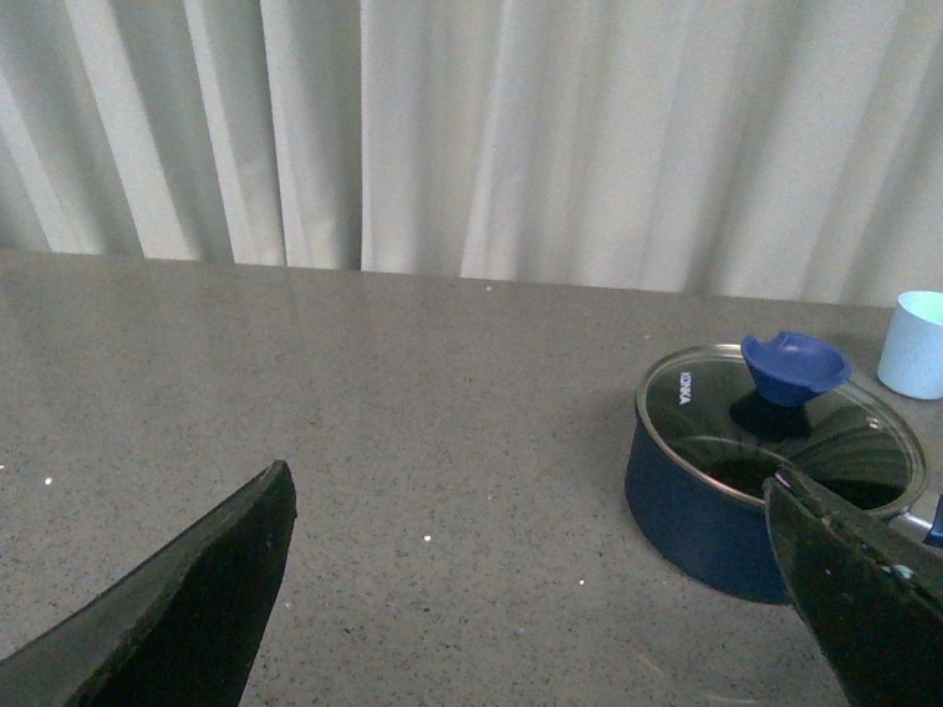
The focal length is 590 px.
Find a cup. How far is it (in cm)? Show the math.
Location: (911, 360)
Edge pixels: (910, 292), (910, 396)
Size in the image = 396 - 292 = 104 px
Physical size: about 9.8 cm
Distance from the camera = focal length * physical size / size in the image = 590 * 9.8 / 104 = 55.6 cm
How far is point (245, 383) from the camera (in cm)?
54.8
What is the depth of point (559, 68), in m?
0.622
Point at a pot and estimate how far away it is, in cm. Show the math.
Location: (862, 449)
Edge pixels: (632, 515), (897, 414)
Size in the image = sqrt((897 - 632)^2 + (515 - 414)^2) = 284 px
Physical size: about 17.9 cm
Distance from the camera = focal length * physical size / size in the image = 590 * 17.9 / 284 = 37.2 cm
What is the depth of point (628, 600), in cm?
35.6
